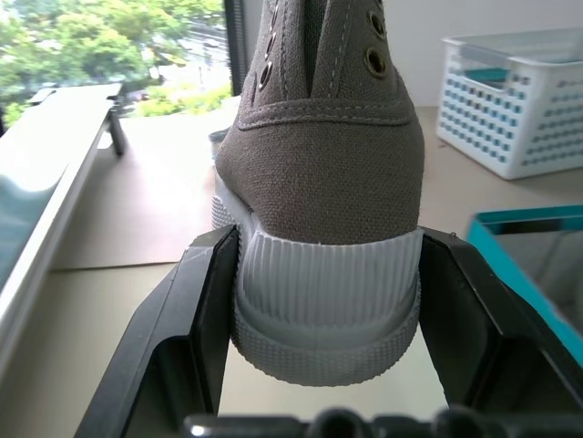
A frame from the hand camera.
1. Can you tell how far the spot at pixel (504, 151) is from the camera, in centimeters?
39.1 cm
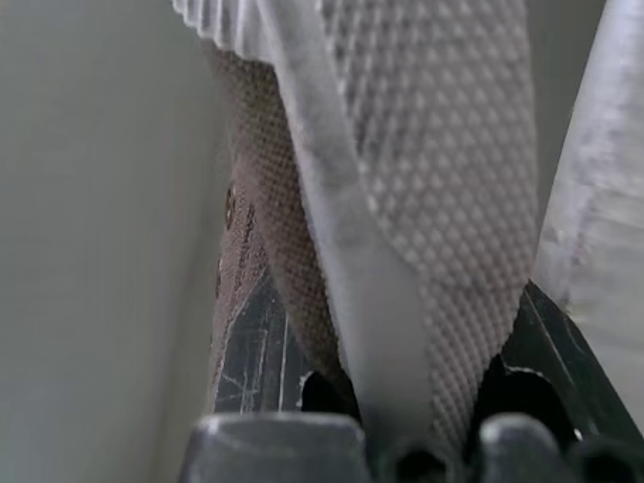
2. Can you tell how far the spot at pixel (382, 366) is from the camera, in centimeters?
5.8 cm
